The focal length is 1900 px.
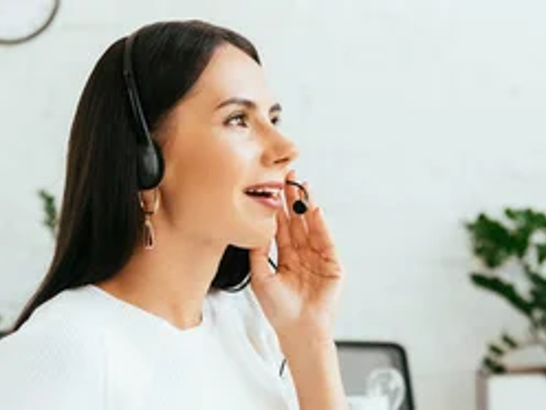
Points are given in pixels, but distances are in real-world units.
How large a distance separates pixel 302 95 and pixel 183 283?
8.56 ft

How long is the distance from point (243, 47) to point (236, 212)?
0.44 ft

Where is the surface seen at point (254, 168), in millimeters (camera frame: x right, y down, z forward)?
(-14, -27, 1417)

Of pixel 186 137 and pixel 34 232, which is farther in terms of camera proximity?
pixel 34 232

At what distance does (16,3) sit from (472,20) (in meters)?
0.96

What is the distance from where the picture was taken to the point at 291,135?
13.1 feet

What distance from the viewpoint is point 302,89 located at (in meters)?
3.99

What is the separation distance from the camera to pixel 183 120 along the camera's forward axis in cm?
141

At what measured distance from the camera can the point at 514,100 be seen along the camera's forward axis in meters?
4.00

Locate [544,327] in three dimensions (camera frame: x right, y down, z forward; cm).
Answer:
(53, 24, 374)

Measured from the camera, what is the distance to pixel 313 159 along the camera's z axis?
400 cm

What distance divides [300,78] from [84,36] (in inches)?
18.1

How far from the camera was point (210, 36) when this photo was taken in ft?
4.66

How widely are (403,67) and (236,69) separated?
2.60 m

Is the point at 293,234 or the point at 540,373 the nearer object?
the point at 293,234

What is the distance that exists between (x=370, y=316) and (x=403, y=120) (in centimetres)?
42

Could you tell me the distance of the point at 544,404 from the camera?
356 cm

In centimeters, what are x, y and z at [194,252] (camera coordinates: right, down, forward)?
(-6, 3, 141)

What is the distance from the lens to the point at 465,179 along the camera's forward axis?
4000mm

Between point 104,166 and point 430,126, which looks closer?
point 104,166

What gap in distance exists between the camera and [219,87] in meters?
1.41
